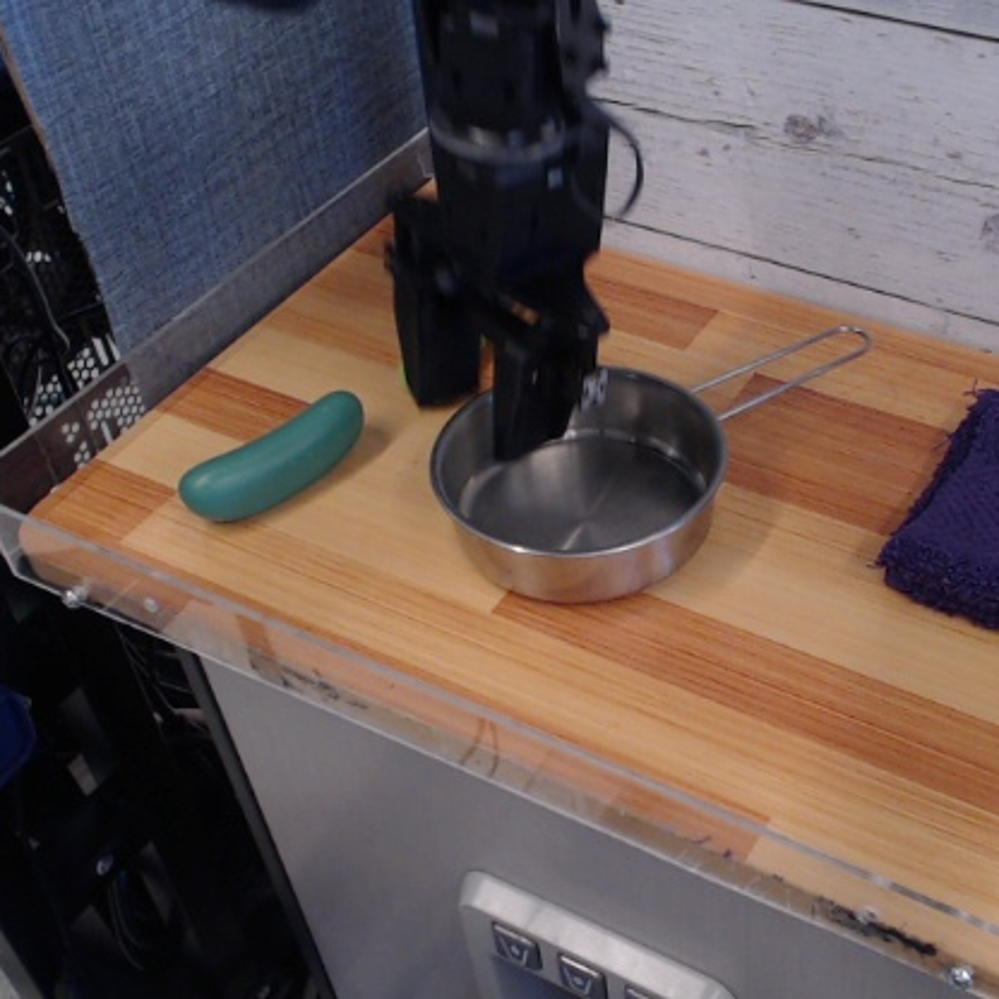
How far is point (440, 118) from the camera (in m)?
0.429
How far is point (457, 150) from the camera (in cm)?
42.5
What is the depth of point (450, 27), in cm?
41.3
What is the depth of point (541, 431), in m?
0.489
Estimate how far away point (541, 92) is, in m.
0.428
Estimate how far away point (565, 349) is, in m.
0.459
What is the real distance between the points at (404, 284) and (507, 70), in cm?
9.2
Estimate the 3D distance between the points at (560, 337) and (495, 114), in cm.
7.0
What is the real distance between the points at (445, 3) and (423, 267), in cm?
9.5
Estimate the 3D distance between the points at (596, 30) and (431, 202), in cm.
8.7
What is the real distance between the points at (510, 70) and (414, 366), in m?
0.118
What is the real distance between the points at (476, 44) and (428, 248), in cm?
8.6
